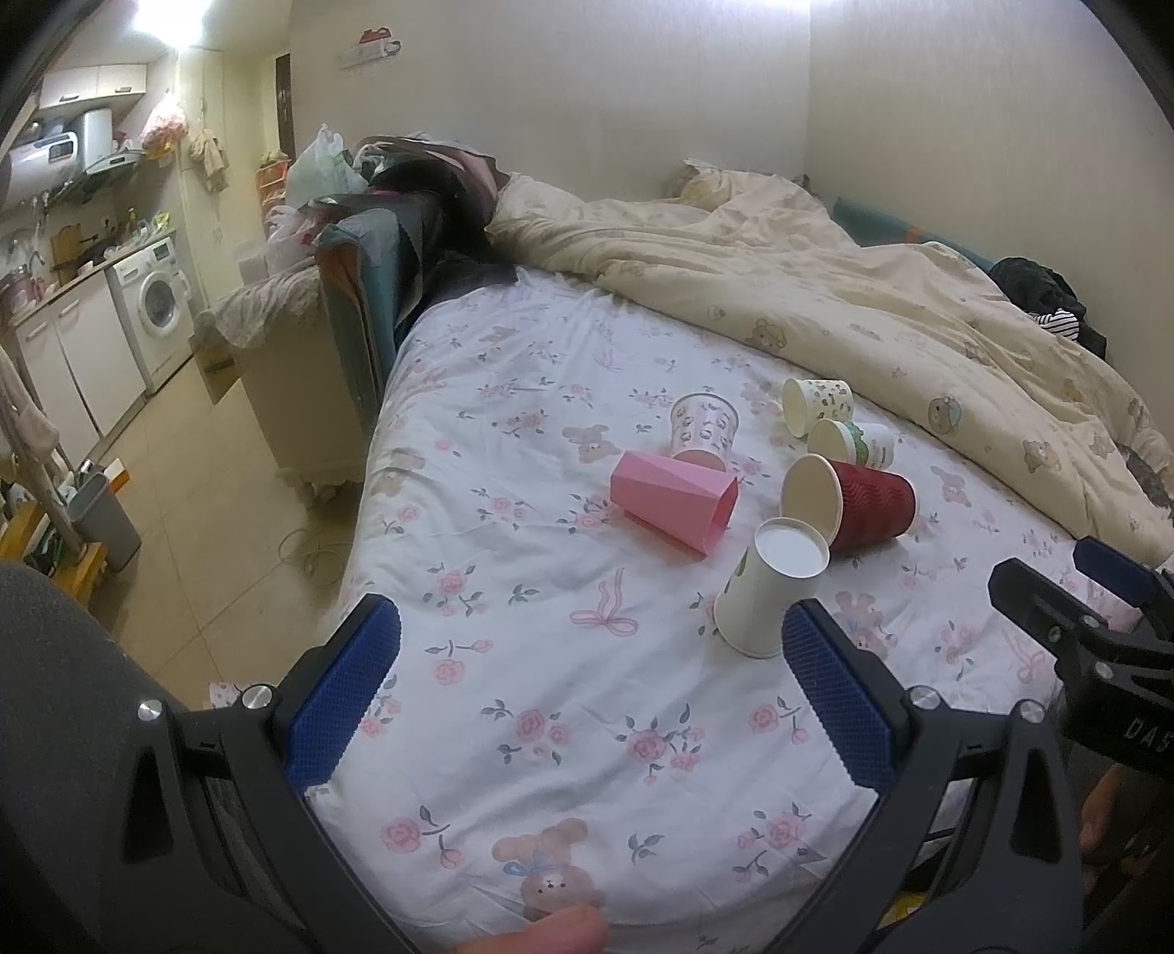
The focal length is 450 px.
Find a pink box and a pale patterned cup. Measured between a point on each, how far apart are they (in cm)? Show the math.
Pink box: at (687, 501), depth: about 33.8 cm
Pale patterned cup: at (703, 419), depth: about 40.6 cm
Gap in the image plane: about 7.7 cm
Depth gap = 40.6 - 33.8 = 6.8 cm
Distance = sqrt(gap in the image plane^2 + depth gap^2) = sqrt(7.7^2 + 6.8^2) = 10.3 cm
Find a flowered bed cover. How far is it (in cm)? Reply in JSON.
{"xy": [564, 737], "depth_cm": 23.4}
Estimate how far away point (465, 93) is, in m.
1.127
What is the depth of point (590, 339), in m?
0.640
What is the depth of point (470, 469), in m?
0.417
